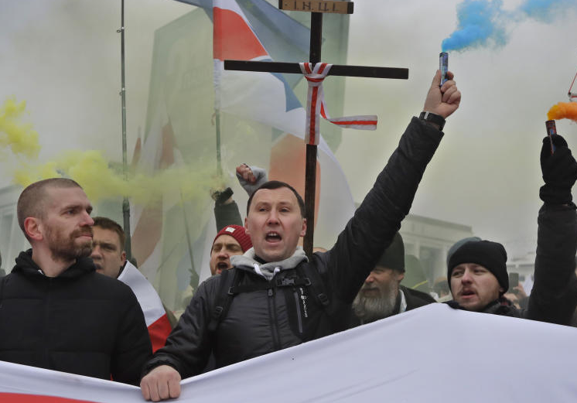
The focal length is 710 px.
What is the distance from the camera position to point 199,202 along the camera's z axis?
12.2 m

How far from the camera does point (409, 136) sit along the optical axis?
2.66 metres

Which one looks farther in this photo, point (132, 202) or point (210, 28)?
point (210, 28)

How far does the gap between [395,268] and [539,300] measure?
177 cm

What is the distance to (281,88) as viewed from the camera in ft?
22.7

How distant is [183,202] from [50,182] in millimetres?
9098

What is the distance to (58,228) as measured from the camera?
277 cm

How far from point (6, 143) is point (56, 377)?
22.2ft

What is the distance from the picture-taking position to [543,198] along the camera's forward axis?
2.79 metres

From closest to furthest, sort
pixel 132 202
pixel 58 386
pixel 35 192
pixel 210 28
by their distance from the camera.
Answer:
pixel 58 386 → pixel 35 192 → pixel 132 202 → pixel 210 28

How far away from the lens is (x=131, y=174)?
1222cm

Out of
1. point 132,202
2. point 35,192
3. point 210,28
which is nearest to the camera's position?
point 35,192

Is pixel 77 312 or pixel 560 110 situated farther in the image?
pixel 560 110

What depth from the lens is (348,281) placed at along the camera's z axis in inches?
102

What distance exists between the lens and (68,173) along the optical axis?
11384 millimetres

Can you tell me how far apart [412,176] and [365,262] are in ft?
1.18

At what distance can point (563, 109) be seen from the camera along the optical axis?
12.1 feet

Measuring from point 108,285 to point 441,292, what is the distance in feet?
22.7

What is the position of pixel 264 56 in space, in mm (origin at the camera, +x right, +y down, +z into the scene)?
(-232, -1386, 6846)

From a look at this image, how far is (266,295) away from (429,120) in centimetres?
90

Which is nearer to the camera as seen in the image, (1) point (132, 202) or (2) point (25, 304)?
(2) point (25, 304)

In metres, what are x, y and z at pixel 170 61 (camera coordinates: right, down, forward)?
(-2.79, -3.31, 17.02)

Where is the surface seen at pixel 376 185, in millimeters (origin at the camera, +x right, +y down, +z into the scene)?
(327, -60, 2650)
